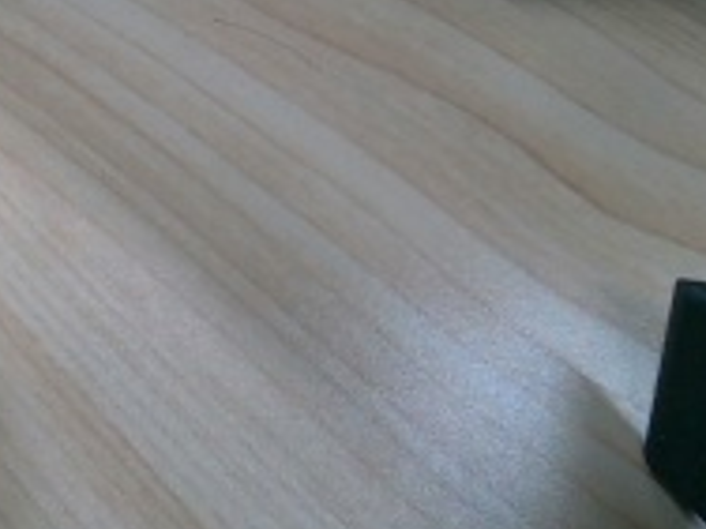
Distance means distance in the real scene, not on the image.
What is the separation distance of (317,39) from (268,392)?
68 mm

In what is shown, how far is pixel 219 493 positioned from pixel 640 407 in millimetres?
60

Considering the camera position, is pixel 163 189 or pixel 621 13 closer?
pixel 163 189

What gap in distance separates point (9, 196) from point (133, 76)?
3.1 centimetres

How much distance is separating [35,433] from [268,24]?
8.4cm

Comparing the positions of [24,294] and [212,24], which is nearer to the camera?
[24,294]

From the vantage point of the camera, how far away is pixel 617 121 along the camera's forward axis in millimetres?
149

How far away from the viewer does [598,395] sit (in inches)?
4.85

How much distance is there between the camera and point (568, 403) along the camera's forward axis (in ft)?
0.399

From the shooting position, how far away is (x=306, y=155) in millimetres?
135

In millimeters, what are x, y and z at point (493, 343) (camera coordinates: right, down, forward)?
(20, 11, 124)

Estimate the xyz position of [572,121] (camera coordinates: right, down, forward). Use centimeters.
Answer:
(3.6, -2.4, 14.8)

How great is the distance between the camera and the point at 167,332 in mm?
115

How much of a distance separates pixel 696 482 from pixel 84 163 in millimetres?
93

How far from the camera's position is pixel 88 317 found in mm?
114

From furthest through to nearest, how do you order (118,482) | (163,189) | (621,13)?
(621,13), (163,189), (118,482)

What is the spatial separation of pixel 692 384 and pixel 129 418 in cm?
6.7

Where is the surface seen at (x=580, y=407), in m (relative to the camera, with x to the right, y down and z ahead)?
(0.031, 0.020, 0.122)

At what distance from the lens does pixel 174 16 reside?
0.145 m

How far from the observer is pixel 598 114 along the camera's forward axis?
0.149 meters

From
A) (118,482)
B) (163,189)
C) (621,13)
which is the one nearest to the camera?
(118,482)

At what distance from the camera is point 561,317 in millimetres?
129
